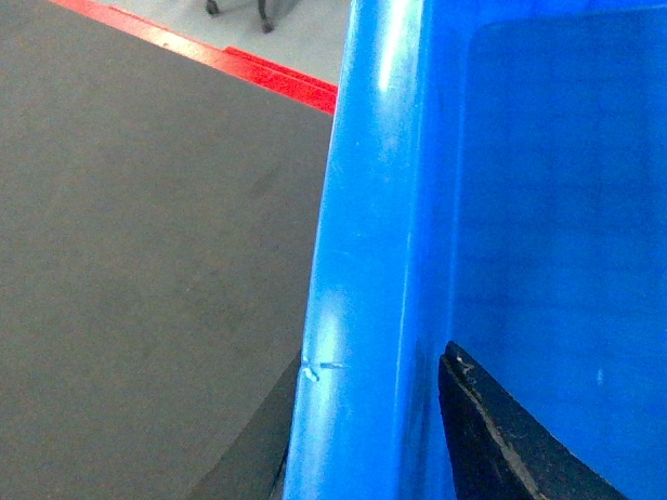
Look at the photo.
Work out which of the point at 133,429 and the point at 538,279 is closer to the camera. The point at 538,279 is nearer the lens.
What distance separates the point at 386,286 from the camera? About 0.070 meters from the camera.
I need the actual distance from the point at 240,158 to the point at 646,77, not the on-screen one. Looks like 0.318 meters.
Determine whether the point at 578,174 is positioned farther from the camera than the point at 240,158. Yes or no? No.
